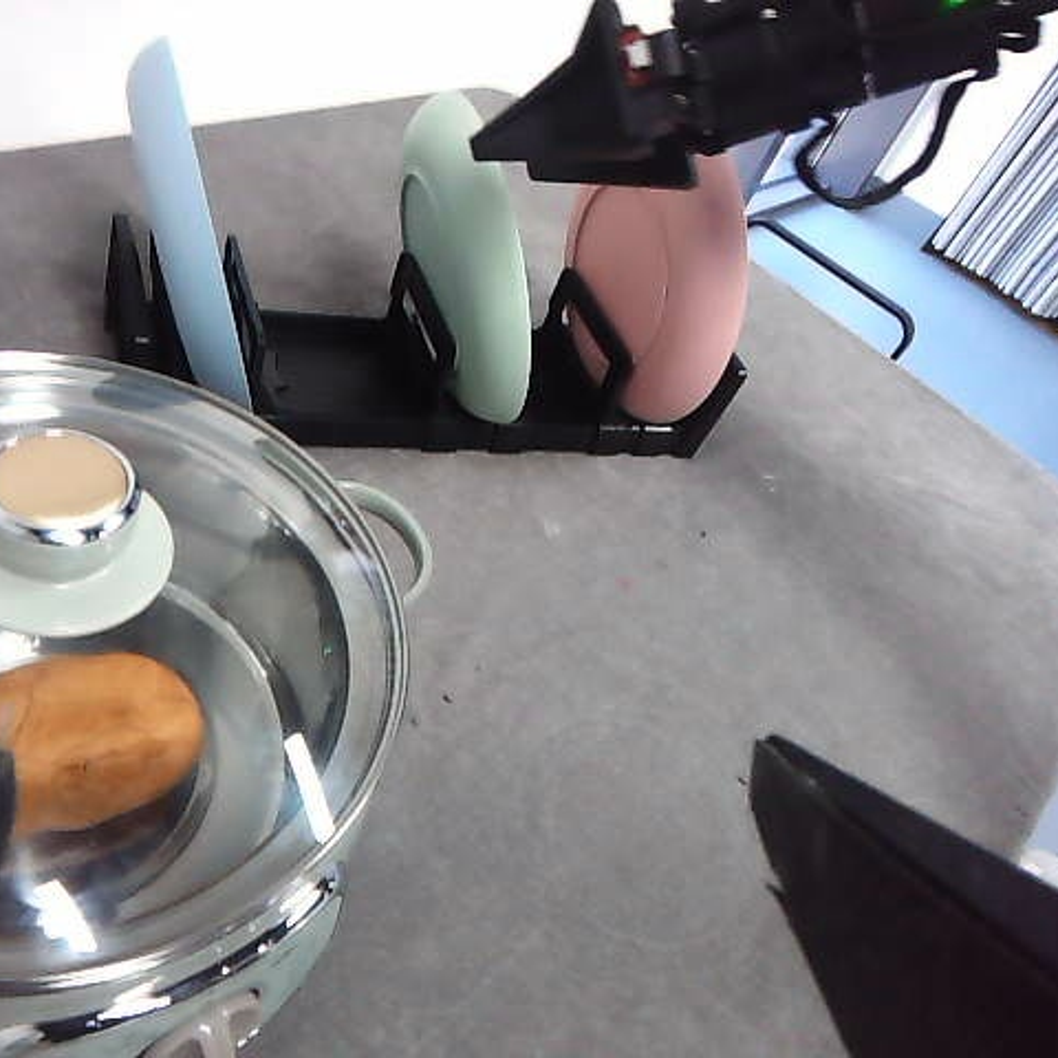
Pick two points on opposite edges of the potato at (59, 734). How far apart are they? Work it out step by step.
True size ≈ 6.1 cm
Opposite edges: (35, 662), (89, 825)
Size in pixels = sqrt((89 - 35)^2 + (825 - 662)^2) = 172 px
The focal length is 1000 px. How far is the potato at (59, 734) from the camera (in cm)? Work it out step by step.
Distance from the camera = focal length * true size / size in pixels = 1000 * 6.1 / 172 = 35.5 cm
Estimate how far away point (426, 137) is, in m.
0.552
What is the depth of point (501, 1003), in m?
0.424
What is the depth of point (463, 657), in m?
0.546
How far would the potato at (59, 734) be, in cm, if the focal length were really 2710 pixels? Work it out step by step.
Distance from the camera = focal length * true size / size in pixels = 2710 * 6.1 / 172 = 96.1 cm
